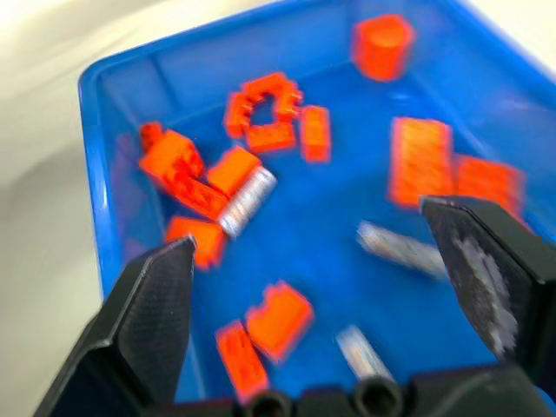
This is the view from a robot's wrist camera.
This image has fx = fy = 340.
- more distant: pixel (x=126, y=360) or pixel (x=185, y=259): pixel (x=185, y=259)
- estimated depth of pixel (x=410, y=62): 9 in
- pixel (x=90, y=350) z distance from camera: 2 in
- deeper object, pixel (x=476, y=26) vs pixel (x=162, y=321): pixel (x=476, y=26)
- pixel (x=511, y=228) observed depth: 3 in
